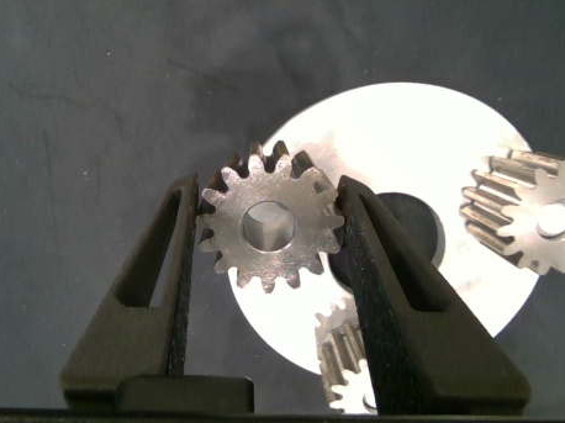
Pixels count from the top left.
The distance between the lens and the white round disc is 16.0 cm.
